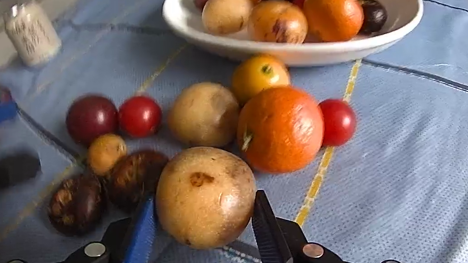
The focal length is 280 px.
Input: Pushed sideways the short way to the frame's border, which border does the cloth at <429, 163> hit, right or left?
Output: right
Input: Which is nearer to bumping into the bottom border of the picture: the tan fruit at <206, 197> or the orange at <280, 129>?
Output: the tan fruit
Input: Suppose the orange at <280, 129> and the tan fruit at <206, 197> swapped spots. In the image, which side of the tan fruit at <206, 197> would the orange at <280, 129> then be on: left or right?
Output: left
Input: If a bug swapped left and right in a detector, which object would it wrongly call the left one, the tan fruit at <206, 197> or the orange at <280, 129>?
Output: the orange
